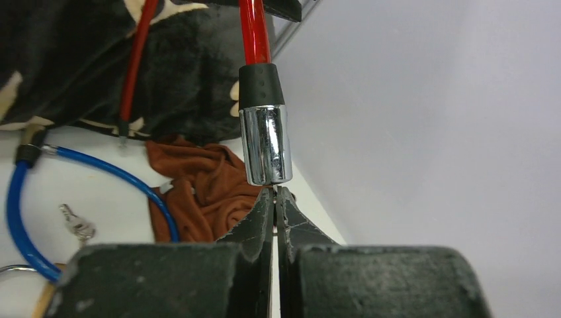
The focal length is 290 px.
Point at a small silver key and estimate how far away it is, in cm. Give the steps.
Pixel: (81, 228)
Edges: (65, 204), (89, 238)
Apparent size = √((89 − 65)² + (238 − 204)²) = 42 px
True size ≈ 5.3 cm
Depth = focal length × true size / apparent size = 290 × 5.3 / 42 = 36.6 cm
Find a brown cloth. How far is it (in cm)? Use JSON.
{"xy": [211, 197], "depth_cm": 48.4}
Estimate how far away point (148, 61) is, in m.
0.399
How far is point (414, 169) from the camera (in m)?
0.636
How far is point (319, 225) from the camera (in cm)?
67.9
